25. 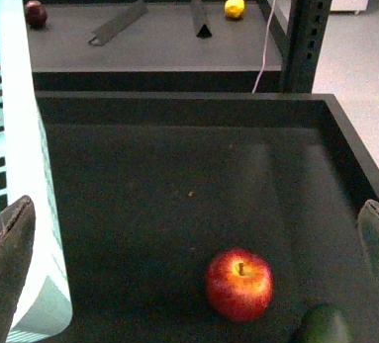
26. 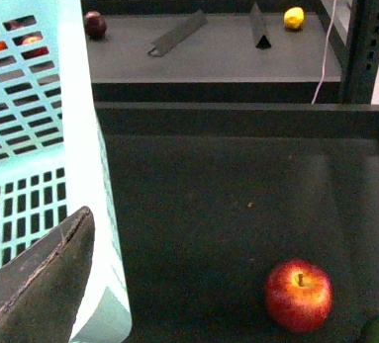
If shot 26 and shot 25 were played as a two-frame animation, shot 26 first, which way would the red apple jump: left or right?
left
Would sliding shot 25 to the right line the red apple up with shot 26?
yes
